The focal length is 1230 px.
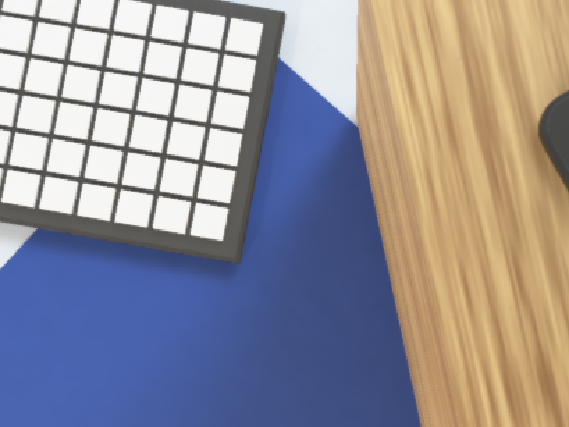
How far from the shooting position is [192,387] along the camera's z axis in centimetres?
62.4

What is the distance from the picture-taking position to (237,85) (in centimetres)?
62.1

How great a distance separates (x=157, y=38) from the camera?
628 mm

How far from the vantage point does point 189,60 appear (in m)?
0.623

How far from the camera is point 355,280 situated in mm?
625

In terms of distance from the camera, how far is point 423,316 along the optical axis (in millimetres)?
409

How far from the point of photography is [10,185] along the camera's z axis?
62.2 cm

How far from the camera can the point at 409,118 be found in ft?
1.145
